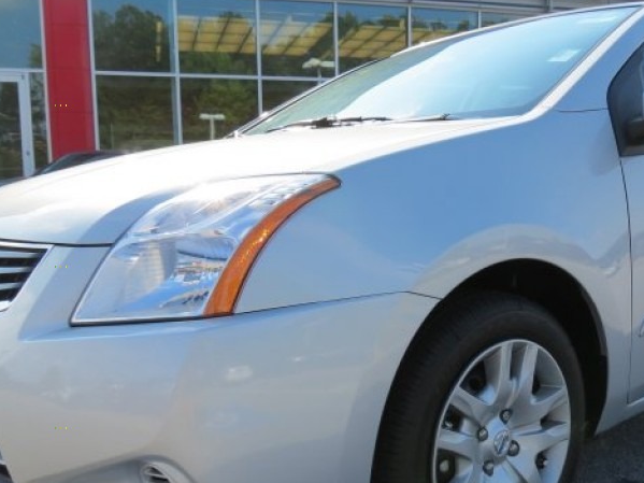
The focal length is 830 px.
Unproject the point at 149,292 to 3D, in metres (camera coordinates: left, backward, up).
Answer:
(0.34, -1.70, -0.10)

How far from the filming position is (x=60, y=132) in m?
14.6

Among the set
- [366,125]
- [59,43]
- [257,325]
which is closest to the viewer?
[257,325]

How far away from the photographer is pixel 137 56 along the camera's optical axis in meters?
14.8

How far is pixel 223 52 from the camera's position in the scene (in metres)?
15.1

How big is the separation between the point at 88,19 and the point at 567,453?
13906 mm

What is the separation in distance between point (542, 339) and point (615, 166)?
569 mm

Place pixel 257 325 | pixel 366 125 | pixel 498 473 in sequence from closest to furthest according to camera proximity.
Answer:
pixel 257 325, pixel 498 473, pixel 366 125

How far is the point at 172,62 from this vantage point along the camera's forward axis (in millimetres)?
14911

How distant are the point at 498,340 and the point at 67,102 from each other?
13.7 metres

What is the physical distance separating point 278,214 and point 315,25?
14204 millimetres

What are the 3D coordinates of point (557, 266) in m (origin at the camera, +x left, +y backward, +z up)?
(-0.61, -2.11, -0.06)

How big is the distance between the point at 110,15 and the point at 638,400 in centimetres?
1374

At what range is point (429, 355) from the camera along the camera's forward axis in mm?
1843

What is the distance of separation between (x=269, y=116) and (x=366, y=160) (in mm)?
1709

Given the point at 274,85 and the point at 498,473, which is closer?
the point at 498,473

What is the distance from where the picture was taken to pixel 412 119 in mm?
2512

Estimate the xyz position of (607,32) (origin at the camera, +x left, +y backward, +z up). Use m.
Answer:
(-0.90, -2.61, 0.66)

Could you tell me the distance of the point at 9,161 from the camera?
14635mm

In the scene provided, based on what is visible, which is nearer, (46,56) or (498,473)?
(498,473)

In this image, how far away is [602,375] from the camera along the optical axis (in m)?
2.31

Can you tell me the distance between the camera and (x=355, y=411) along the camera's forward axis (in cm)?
173

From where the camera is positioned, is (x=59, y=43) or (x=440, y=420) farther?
(x=59, y=43)
